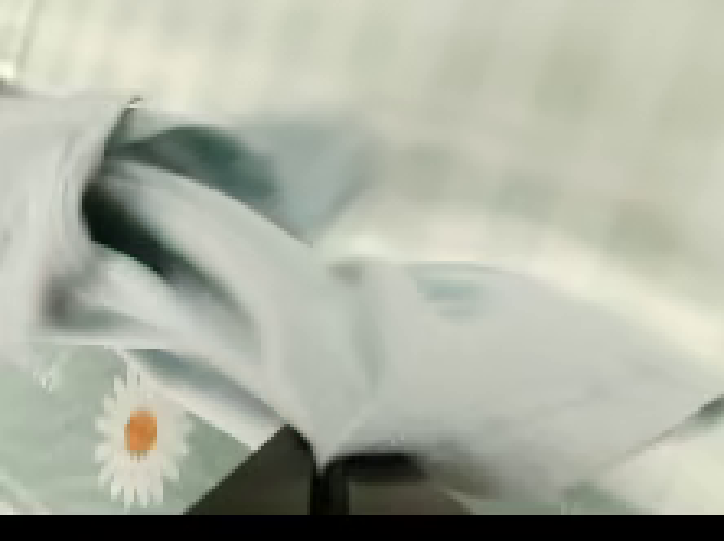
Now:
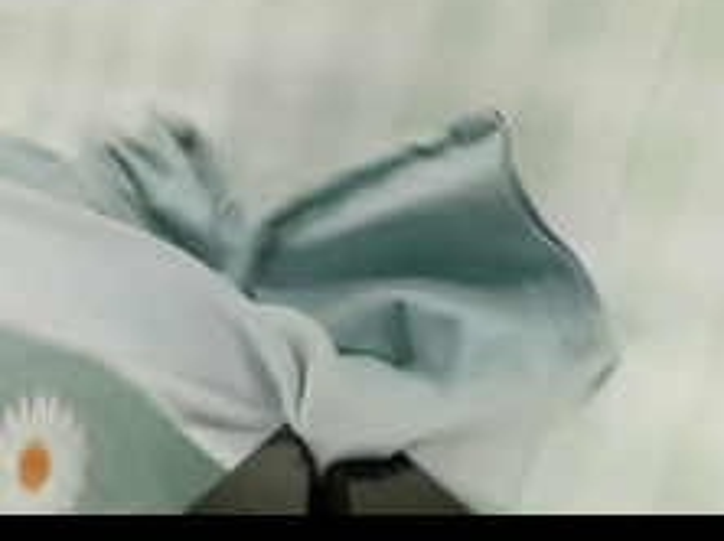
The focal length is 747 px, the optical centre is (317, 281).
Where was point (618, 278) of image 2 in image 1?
out of view
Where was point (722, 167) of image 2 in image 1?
out of view
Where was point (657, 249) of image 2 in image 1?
out of view
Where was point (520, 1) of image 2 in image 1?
out of view
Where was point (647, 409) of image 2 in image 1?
out of view
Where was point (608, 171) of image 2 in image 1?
out of view
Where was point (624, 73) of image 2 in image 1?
out of view
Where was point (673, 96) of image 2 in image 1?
out of view
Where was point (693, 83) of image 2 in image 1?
out of view
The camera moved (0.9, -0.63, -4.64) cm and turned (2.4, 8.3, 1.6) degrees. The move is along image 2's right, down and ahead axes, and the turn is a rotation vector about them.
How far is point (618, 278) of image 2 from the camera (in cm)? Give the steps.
In image 1: out of view, so can't triangulate
Estimated depth ≈ 48.3 cm
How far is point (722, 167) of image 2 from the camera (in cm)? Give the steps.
In image 1: out of view, so can't triangulate
Estimated depth ≈ 46.0 cm
